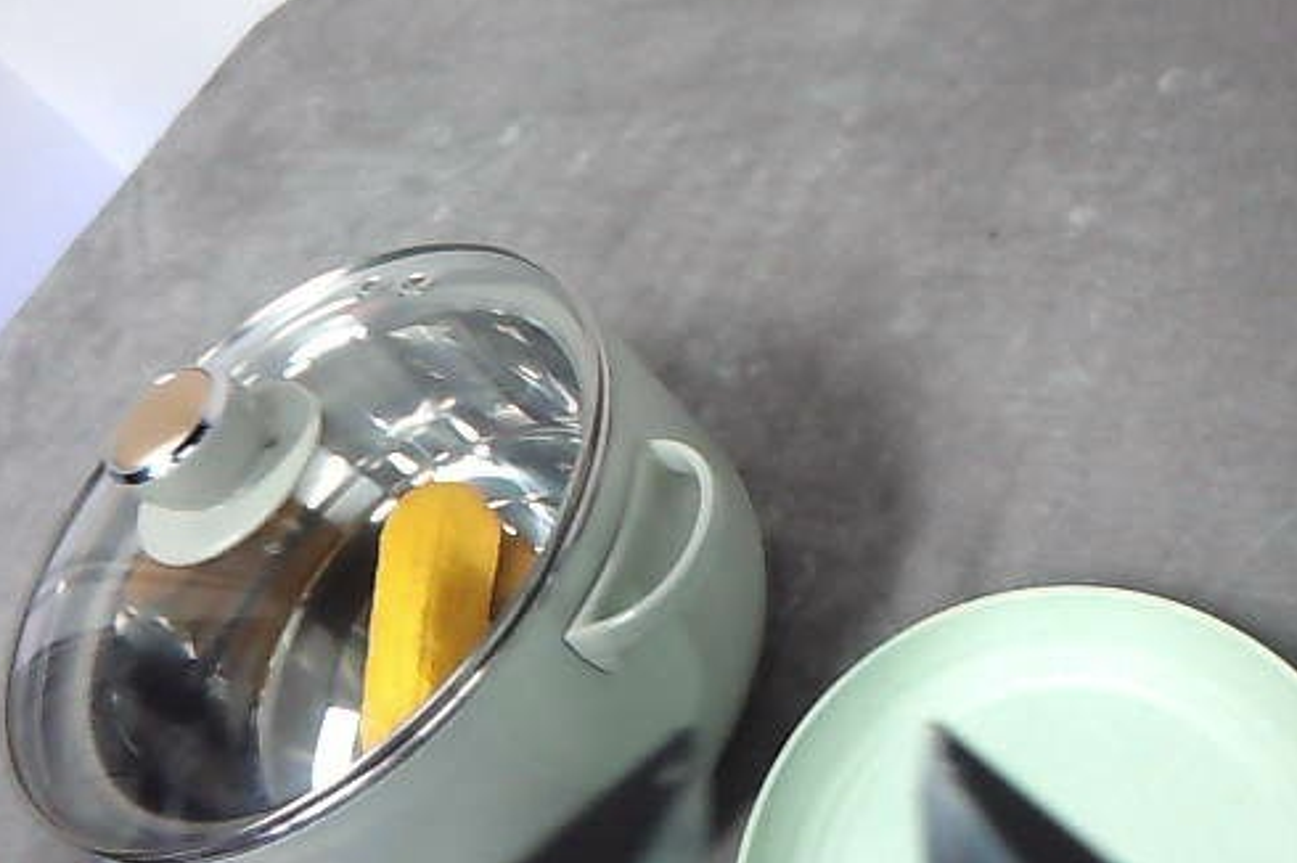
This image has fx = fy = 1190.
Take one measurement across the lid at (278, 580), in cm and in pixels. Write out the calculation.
Actual span ≈ 23.6 cm
Edge pixels: (99, 850), (498, 251)
Span in pixels = √((498 - 99)² + (850 - 251)²) = 720 px
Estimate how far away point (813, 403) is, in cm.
53.0
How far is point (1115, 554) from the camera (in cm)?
42.8
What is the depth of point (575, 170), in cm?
71.1
